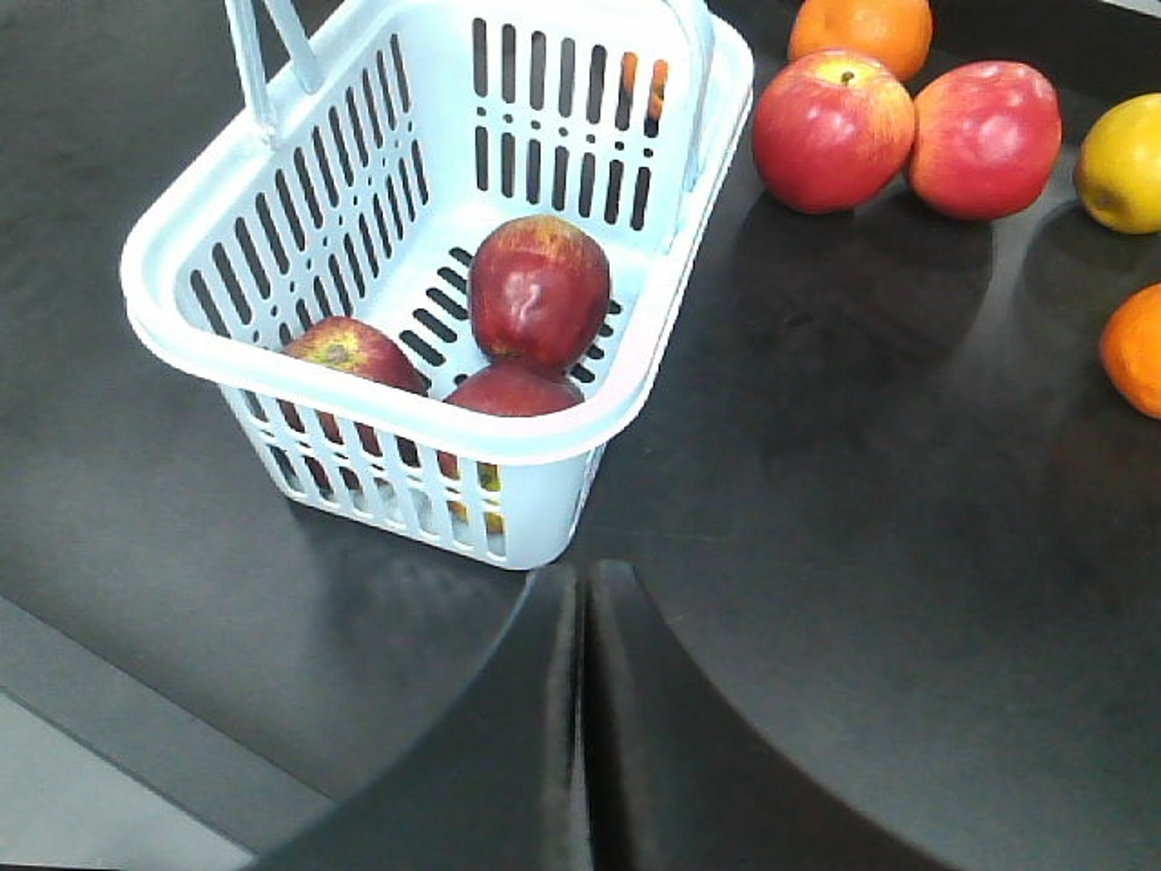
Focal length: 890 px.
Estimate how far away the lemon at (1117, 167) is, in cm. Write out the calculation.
Physical size ≈ 8.0 cm
Edge pixels: (1117, 104), (1117, 231)
Size in the image = 231 - 104 = 127 px
Depth = focal length · physical size / size in the image = 890 · 8.0 / 127 = 56.1 cm
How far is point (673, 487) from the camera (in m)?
0.46
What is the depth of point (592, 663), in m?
0.10
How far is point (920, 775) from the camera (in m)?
0.38
